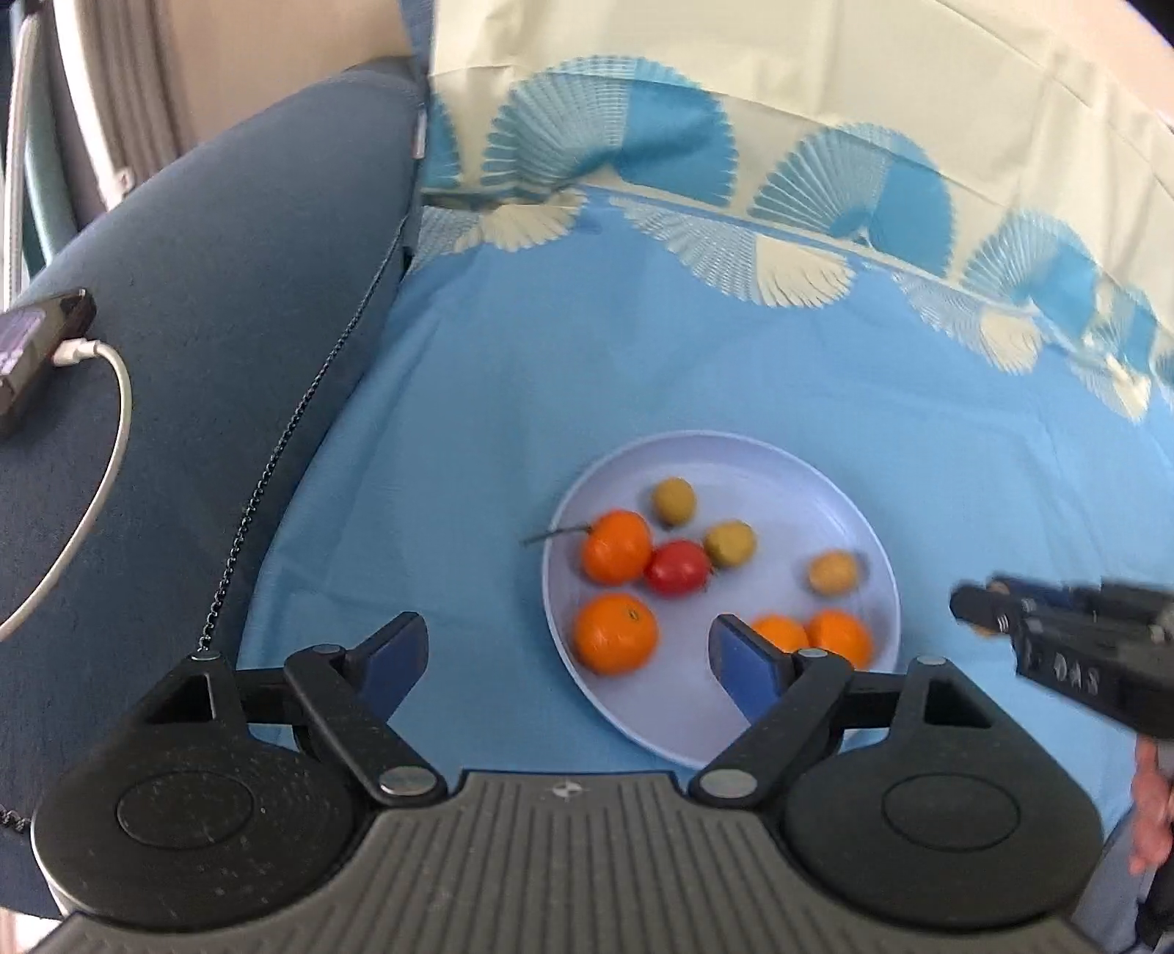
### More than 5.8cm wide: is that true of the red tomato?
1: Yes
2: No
2: No

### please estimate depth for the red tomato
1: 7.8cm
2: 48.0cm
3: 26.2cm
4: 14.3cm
3: 26.2cm

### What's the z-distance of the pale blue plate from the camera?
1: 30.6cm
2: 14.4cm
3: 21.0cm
1: 30.6cm

